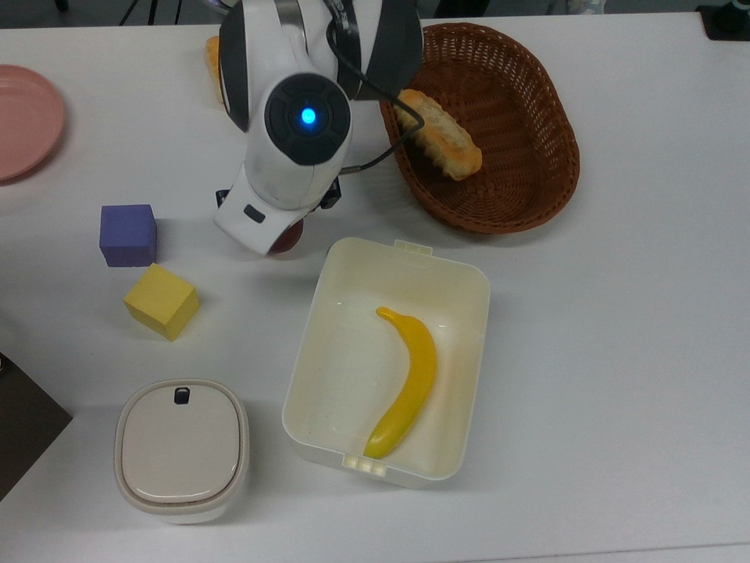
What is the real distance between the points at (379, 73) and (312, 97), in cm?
9.4
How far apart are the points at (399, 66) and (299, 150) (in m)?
0.134
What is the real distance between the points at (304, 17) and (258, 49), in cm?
4.9
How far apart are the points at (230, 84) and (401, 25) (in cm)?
15.4
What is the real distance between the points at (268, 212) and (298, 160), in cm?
13.1
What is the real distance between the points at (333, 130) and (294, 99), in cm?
3.8
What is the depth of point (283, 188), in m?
0.593
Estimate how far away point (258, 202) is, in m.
0.670
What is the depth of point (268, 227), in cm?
67.3
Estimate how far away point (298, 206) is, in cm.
65.9
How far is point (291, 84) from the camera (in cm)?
53.7
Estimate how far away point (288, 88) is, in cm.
53.6
